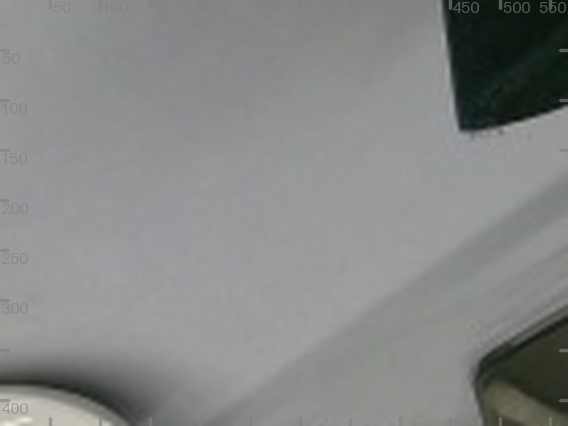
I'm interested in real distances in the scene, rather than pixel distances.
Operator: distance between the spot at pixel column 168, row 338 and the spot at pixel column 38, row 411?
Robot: approx. 0.036 m
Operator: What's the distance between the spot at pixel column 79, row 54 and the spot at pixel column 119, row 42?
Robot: approx. 0.008 m
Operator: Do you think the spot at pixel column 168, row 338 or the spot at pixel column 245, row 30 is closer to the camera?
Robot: the spot at pixel column 245, row 30
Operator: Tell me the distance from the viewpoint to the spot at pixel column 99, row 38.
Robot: approx. 0.156 m
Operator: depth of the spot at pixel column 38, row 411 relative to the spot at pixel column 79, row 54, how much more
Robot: approx. 0.051 m
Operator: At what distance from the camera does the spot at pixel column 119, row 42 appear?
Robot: approx. 0.158 m
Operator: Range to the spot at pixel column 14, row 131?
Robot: approx. 0.168 m
